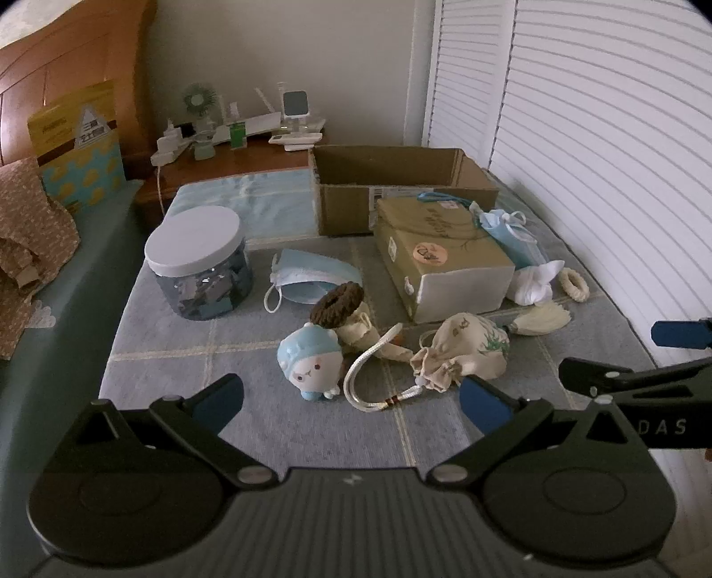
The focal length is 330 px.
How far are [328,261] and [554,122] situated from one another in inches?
16.33

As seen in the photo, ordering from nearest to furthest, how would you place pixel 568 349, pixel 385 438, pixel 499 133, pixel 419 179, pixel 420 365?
pixel 385 438 → pixel 420 365 → pixel 568 349 → pixel 419 179 → pixel 499 133

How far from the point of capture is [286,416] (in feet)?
0.755

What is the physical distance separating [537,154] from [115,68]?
100.6 cm

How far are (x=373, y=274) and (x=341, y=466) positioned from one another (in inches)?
7.79

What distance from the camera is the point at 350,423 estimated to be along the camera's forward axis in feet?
0.747

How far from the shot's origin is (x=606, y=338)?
0.278 metres

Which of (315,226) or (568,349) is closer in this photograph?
(568,349)

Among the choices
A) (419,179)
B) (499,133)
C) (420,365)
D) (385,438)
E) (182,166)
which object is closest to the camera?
(385,438)

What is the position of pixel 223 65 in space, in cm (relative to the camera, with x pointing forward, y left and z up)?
(75.5, 38.3, 70.0)

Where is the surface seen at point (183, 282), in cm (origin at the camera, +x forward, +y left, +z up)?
(26.3, 14.6, 1.4)

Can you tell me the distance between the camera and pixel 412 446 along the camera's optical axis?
0.214 meters

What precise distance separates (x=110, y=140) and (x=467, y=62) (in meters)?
0.924

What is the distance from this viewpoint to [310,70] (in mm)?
826

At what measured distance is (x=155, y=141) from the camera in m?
0.760

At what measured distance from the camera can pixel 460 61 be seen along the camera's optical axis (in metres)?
0.661

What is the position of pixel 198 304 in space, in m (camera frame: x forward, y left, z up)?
(0.284, 0.142, -0.005)

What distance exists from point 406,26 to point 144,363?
1.090m

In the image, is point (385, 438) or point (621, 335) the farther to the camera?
point (621, 335)

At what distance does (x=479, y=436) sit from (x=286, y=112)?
810mm

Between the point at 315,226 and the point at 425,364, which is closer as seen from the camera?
the point at 425,364

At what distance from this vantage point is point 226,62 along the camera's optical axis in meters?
0.750

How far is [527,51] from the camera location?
38.1 centimetres
